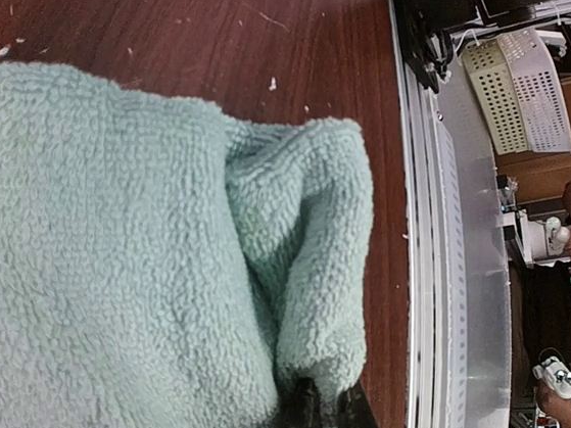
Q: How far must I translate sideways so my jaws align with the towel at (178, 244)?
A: left by 2.8 cm
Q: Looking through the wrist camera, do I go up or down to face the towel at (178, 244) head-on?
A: up
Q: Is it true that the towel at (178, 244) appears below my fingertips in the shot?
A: no
